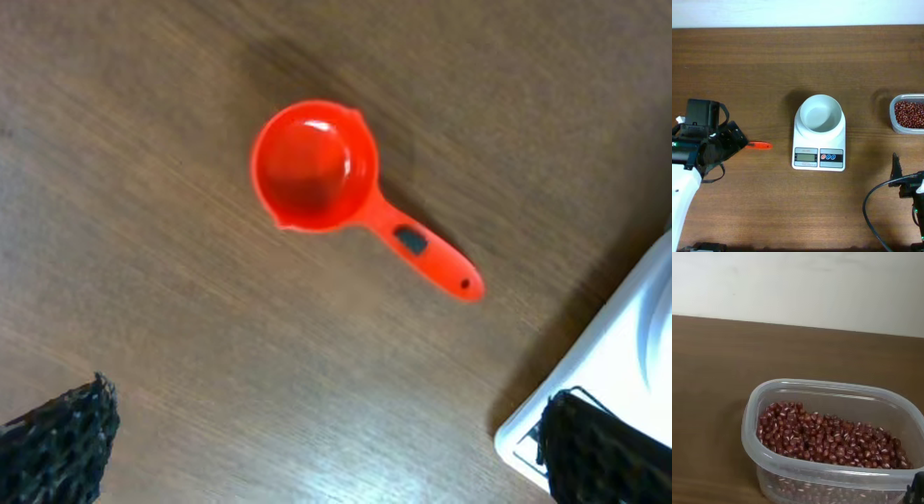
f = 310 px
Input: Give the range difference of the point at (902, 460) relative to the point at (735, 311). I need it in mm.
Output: -318
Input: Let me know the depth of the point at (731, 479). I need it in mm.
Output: 298
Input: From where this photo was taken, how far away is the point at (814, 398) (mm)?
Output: 324
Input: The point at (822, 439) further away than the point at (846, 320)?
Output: nope
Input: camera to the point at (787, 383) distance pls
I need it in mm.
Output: 316
